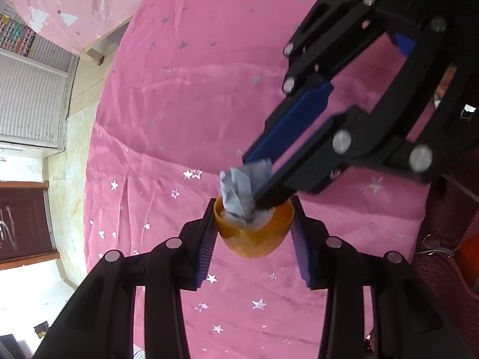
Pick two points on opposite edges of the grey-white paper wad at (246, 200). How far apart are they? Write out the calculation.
True span: about 3.5 cm
Edges: (245, 164), (248, 229)
Span in pixels = sqrt((248 - 245)^2 + (229 - 164)^2) = 65 px
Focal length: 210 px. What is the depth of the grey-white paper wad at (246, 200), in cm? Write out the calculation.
Depth = focal length * true span / span in pixels = 210 * 3.5 / 65 = 11.3 cm
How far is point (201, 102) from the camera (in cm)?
20.7
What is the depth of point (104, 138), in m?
0.240
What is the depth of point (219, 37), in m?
0.209
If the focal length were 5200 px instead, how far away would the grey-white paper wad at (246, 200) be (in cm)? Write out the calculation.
Depth = focal length * true span / span in pixels = 5200 * 3.5 / 65 = 280.0 cm
